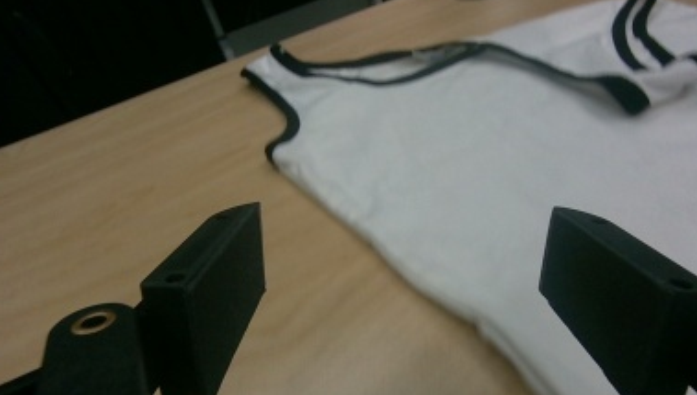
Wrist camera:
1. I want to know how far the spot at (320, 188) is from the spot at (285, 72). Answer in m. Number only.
0.171
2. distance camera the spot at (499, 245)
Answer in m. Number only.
0.176
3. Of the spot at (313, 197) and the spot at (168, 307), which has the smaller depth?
spot at (168, 307)
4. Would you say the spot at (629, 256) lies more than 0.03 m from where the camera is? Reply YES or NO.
YES
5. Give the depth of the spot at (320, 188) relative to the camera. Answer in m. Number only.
0.232
